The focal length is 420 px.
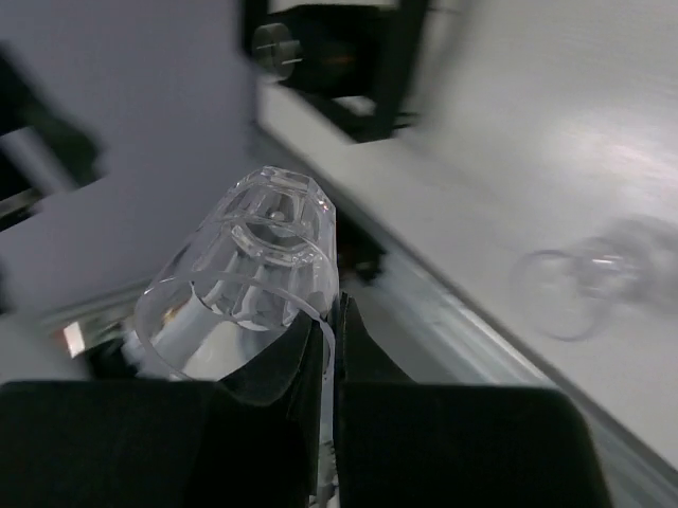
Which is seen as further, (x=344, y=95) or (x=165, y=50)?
(x=165, y=50)

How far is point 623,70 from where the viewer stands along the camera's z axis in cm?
26.7

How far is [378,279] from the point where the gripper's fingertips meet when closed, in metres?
0.401

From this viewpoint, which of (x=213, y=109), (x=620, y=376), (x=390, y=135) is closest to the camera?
(x=620, y=376)

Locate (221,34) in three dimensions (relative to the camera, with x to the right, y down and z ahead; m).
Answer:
(-0.197, -0.343, 0.648)

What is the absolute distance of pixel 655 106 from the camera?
25.9 centimetres

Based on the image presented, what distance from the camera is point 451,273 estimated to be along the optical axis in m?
0.443

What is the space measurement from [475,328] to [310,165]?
0.334 meters

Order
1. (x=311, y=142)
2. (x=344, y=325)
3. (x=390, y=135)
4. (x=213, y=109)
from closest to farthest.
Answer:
(x=344, y=325) < (x=390, y=135) < (x=311, y=142) < (x=213, y=109)

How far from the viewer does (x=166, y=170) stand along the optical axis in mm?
718

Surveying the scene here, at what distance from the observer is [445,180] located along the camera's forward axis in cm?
41.5

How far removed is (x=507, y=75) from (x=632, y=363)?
9.62 inches

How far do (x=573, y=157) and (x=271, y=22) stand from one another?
0.858 feet

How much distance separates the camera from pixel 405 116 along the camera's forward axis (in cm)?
42.6

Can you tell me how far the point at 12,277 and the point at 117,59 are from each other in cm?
38.7

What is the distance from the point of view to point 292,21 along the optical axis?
335 millimetres

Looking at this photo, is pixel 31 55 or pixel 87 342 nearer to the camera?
pixel 31 55

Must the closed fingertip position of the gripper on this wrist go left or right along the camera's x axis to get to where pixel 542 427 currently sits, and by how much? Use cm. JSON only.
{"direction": "right", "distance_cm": 2.0}

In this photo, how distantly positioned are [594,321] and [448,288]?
5.98 inches

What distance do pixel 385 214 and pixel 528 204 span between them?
19.1cm

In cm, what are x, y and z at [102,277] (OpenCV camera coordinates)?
(-44.8, 4.7, 75.4)

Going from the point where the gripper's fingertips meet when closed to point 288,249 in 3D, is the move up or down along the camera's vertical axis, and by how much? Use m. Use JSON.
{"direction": "up", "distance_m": 0.020}

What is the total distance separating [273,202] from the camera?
0.164m

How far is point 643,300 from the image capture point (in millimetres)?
295

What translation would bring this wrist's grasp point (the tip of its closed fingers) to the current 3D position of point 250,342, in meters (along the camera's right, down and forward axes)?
(-0.030, 0.015, 0.004)

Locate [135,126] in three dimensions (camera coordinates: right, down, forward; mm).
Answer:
(-333, -198, 647)
